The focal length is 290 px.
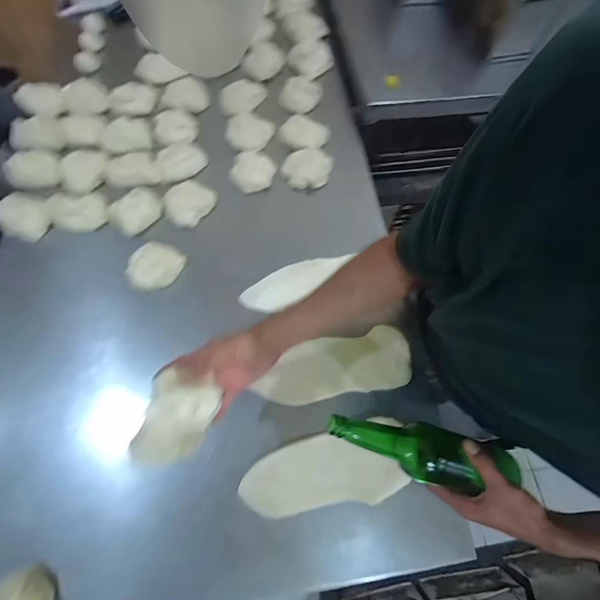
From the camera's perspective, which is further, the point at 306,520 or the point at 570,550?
the point at 306,520

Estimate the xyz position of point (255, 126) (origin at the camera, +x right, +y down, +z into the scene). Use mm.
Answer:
(-113, -450, 773)

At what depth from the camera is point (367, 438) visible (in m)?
0.36

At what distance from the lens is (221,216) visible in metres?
0.71

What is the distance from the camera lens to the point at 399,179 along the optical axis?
3.465 feet

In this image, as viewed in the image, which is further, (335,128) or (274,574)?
(335,128)

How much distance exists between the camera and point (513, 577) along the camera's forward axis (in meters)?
0.88

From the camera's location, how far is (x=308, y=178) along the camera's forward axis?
0.73m

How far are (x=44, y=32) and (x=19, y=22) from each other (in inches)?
2.84

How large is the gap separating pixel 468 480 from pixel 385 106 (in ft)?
2.70

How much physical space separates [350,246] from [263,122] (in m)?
0.40

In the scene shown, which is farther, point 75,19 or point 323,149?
point 75,19

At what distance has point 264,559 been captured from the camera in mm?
477

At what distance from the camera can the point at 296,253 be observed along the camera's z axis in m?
0.77

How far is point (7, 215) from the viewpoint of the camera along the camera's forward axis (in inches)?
25.27

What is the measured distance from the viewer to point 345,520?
529 mm

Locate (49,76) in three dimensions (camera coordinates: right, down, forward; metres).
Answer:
(-1.123, -1.002, 1.372)

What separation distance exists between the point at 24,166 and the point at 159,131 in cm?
30.6

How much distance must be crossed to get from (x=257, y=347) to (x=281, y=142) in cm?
58.0

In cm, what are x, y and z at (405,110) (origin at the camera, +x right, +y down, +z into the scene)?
(27.6, -49.3, 77.0)

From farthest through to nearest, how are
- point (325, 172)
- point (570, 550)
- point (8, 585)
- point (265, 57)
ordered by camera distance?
point (265, 57) → point (325, 172) → point (8, 585) → point (570, 550)

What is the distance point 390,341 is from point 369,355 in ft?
0.17

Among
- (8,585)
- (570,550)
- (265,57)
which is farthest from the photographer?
(265,57)
